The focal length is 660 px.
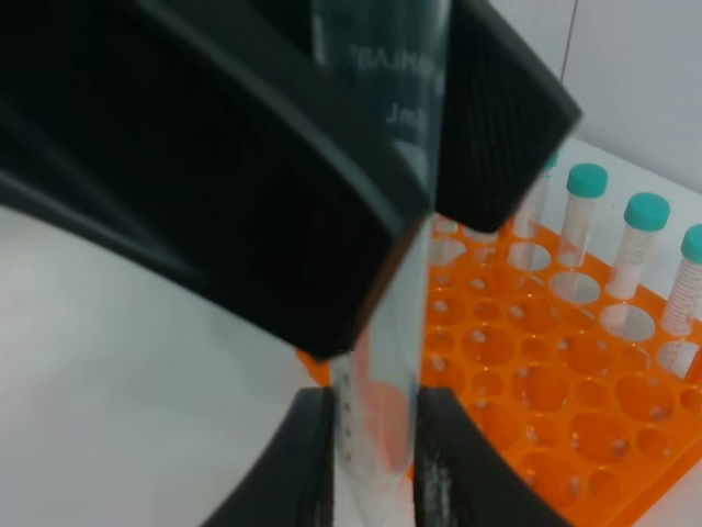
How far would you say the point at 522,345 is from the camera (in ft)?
1.217

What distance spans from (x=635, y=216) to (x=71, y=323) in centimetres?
36.7

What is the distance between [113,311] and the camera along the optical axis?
0.470 metres

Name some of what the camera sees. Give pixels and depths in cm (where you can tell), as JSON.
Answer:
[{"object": "rack", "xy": [548, 395], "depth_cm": 35.2}, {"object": "clear tube", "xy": [380, 329]}]

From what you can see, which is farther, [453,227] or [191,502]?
[453,227]

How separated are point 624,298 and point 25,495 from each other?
0.366 m

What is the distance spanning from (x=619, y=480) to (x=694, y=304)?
0.924 ft

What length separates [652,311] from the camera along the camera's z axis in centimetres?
38.0

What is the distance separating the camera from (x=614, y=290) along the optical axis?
388mm

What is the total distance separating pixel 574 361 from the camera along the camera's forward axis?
1.219 ft

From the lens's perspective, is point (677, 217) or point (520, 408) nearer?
point (520, 408)

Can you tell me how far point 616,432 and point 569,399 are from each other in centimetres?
24.2

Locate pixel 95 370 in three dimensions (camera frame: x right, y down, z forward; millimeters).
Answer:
(-164, 66, 431)

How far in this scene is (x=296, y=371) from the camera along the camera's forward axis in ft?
1.397

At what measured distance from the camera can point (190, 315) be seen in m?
0.465

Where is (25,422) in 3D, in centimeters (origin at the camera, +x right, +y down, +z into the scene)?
(-19.5, 9.3, 40.2)

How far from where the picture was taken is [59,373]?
16.90 inches
